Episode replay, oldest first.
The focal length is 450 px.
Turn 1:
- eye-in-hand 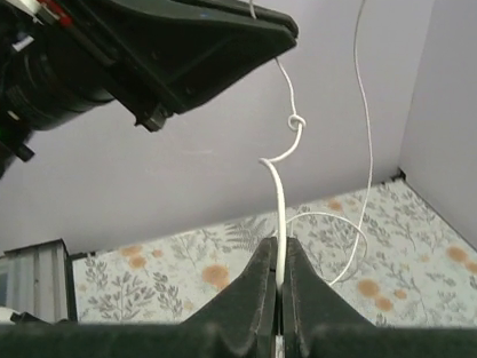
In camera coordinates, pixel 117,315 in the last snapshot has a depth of 72.7cm.
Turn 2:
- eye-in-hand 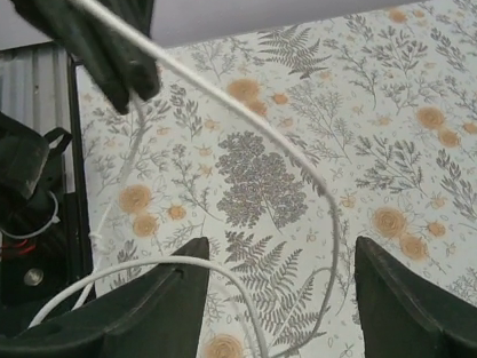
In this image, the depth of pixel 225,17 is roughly 74.5cm.
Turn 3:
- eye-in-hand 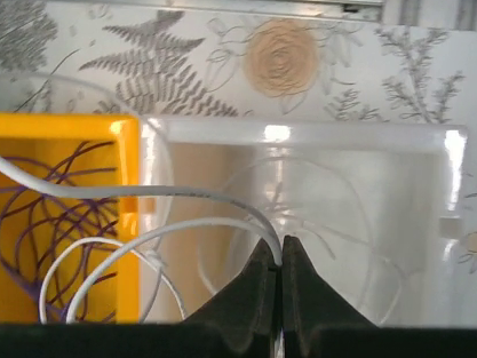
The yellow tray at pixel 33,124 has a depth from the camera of 19.3cm.
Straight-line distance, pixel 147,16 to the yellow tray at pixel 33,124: 10.2cm.
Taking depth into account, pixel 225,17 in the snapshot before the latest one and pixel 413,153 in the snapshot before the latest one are 38.2cm apart.
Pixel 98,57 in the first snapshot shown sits 25.7cm from the camera.
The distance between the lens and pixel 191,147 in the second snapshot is 59.6cm.
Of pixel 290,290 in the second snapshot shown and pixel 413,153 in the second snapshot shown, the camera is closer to pixel 290,290 in the second snapshot shown.
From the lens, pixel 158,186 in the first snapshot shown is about 85.8cm away.
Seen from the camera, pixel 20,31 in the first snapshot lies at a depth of 29.3cm.
